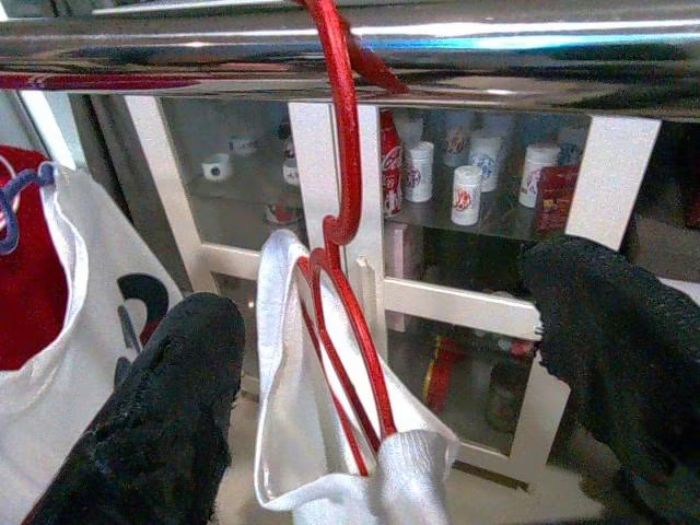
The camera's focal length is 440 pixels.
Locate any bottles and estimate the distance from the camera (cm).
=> (471, 182), 67 cm
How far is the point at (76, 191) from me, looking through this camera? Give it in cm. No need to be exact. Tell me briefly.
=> The scene depth at the point at (76, 191) is 34 cm.
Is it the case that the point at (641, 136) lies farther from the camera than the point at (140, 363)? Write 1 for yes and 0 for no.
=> 1
